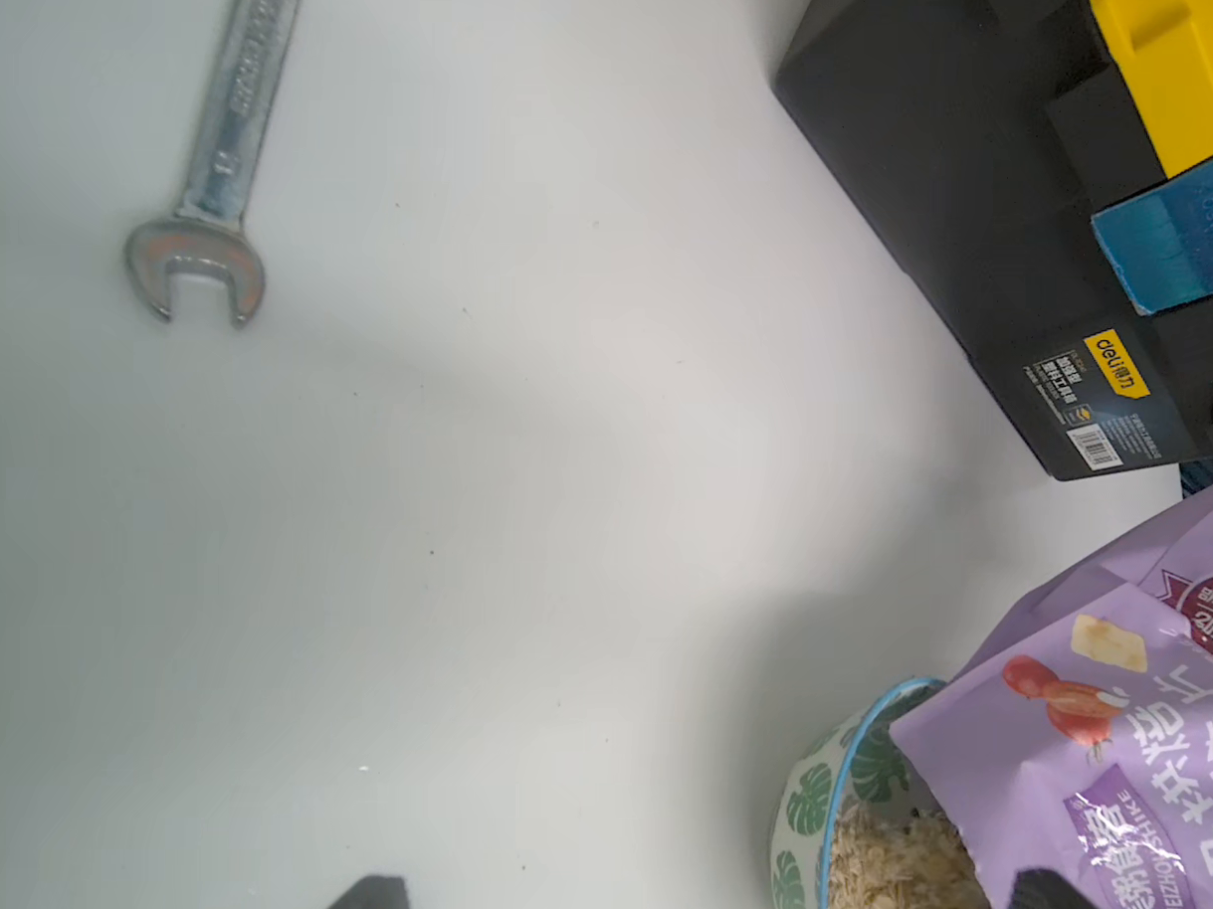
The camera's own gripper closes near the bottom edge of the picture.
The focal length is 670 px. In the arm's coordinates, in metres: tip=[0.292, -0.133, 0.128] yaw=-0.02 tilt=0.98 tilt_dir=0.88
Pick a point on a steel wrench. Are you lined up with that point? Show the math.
Steel wrench: pixel (192, 243)
Where the gripper would land if it went straight down: (413, 807)
Offset right in the picture ≈ -0.066 m
Offset up in the picture ≈ 0.125 m
Picture right, in the arm's axes = (cos(yaw), sin(yaw)) = (cos(-0.02), sin(-0.02)) = (1.000, -0.020)
Picture up, in the arm's axes = (-sin(yaw), cos(yaw)) = (0.020, 1.000)
Move = offset right × picture right + offset up × picture up = -0.066 × (1.000, -0.020) + 0.125 × (0.020, 1.000) = (-0.064, 0.126) m
Goal = tip + move = (0.292, -0.133) + (-0.064, 0.126) = (0.228, -0.007) m
Distance to move = √((-0.064)² + 0.126²) = 0.141 m
Lined up (within 0.02 m)? 0.141 ≥ 0.02, so no
